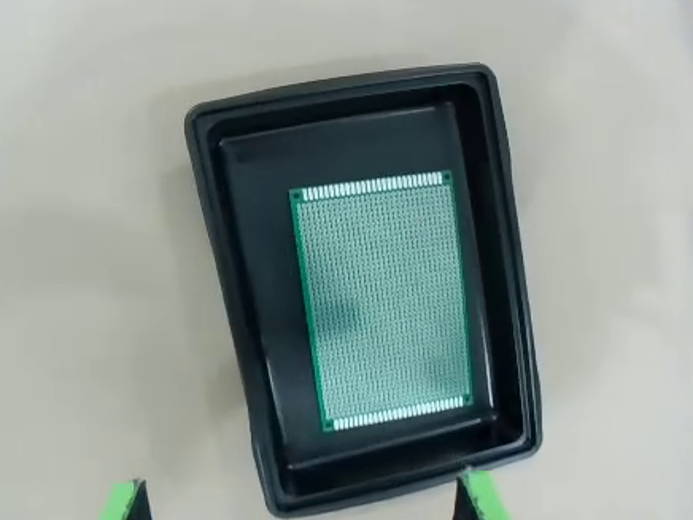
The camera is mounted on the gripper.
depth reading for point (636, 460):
315 millimeters
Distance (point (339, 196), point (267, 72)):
68 millimeters
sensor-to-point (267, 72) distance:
258 millimeters
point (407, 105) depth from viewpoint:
267 millimeters
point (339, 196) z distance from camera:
268 millimeters
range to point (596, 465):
310 millimeters
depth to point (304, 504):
248 millimeters
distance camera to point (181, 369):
264 millimeters
